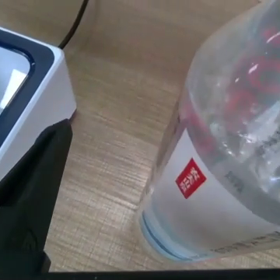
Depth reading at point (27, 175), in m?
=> about 0.088 metres
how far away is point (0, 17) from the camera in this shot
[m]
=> about 0.262 metres
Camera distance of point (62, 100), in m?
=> about 0.194 metres
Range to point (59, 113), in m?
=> about 0.196 metres
